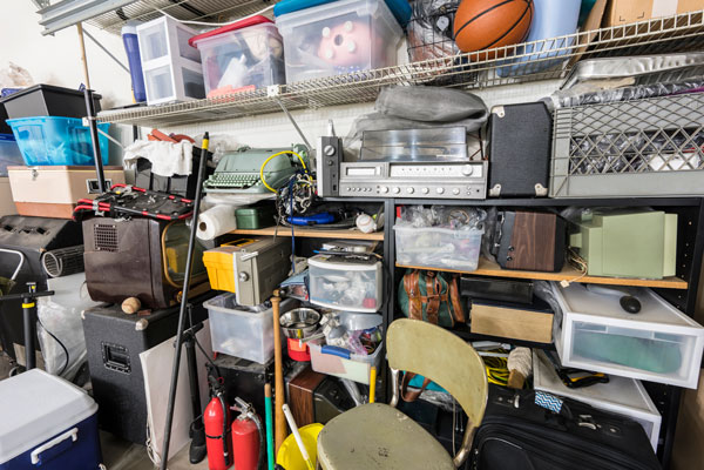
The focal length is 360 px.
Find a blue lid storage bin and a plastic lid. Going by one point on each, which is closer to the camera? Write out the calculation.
Blue lid storage bin: at (56, 140), depth ≈ 149.1 cm
Plastic lid: at (230, 28), depth ≈ 118.5 cm
Compare the depths: 118.5 < 149.1
Closer: plastic lid
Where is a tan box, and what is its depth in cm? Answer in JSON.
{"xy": [55, 188], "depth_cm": 147.8}
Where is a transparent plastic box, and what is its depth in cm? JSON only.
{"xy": [242, 59], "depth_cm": 122.8}
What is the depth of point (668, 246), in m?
0.86
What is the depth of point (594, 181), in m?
0.87
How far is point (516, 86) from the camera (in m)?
1.17
